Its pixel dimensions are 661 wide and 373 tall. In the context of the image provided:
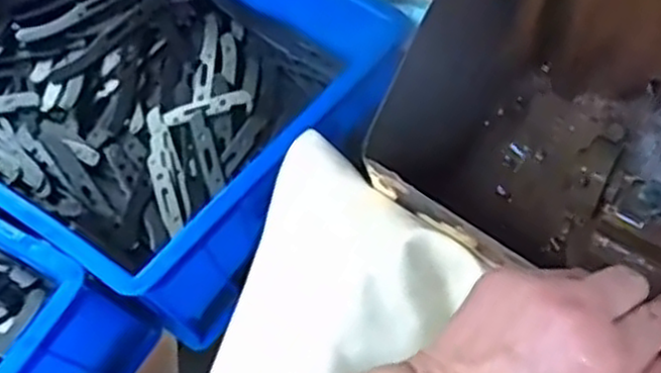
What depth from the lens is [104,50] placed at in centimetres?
74.1

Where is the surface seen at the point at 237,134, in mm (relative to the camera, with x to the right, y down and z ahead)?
(-77, -44, 684)

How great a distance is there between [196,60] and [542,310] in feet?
1.696

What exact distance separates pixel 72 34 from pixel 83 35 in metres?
0.010

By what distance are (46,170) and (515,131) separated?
403mm

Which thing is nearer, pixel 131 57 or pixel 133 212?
pixel 133 212

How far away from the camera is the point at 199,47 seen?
743 millimetres

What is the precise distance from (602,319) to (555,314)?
0.019 meters

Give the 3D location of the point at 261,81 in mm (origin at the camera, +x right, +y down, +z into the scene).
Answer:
(-59, -95, 714)

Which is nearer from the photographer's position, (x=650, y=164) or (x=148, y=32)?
(x=650, y=164)

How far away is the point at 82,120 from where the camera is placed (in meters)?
0.718

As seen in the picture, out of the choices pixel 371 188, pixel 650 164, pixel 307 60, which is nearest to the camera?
pixel 371 188

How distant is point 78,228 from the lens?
0.649m

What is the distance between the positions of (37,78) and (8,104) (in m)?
0.034

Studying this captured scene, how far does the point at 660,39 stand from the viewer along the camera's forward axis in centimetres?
52.9

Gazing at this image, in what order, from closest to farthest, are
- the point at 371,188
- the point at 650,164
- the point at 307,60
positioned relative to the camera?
the point at 371,188 → the point at 650,164 → the point at 307,60

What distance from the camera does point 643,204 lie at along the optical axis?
1.417 ft

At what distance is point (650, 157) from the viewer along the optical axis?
2.017 ft

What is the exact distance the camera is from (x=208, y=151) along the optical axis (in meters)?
0.683

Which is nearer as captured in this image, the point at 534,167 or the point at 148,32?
the point at 534,167

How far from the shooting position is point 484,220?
632mm

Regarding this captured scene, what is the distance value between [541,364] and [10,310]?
1.635 ft

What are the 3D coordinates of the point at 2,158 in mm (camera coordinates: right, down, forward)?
(-267, -21, 688)
